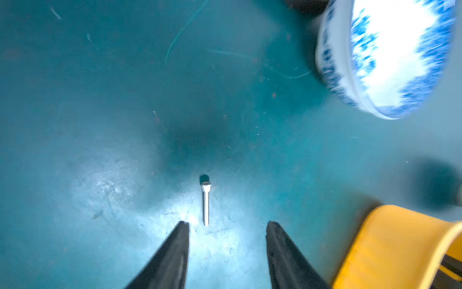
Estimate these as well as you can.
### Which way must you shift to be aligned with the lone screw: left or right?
left

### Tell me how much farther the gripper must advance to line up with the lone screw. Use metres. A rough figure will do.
approximately 0.04 m

